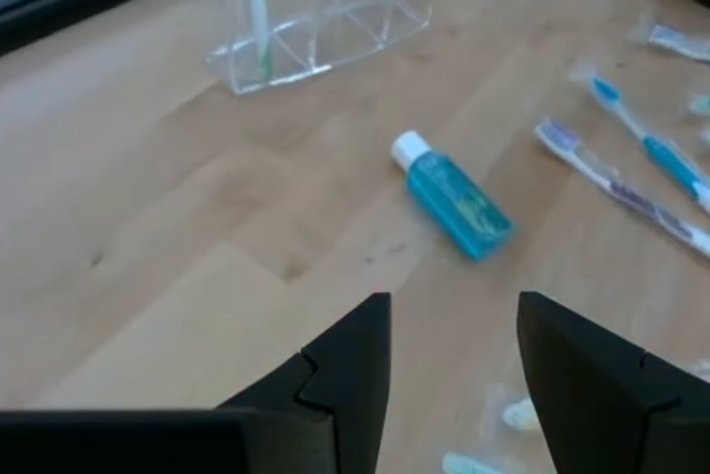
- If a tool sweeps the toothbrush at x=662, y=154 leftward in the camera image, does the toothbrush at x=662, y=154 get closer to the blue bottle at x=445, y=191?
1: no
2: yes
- 2: yes
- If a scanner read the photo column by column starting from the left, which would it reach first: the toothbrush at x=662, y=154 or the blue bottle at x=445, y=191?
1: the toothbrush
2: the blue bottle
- 2: the blue bottle
